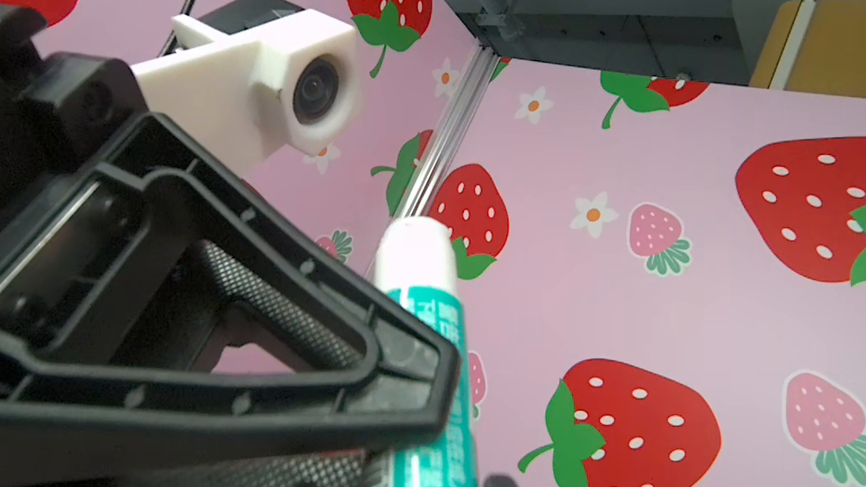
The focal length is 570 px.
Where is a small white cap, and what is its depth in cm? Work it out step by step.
Location: (417, 246)
Edges: (376, 252), (454, 257)
Span in pixels = √((454 - 376)² + (257 - 252)²) = 78 px
Real span ≈ 1.6 cm
Distance from the camera = focal length × real span / span in pixels = 570 × 1.6 / 78 = 11.7 cm
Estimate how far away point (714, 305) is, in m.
0.60
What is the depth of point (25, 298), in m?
0.09
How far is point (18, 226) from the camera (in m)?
0.10
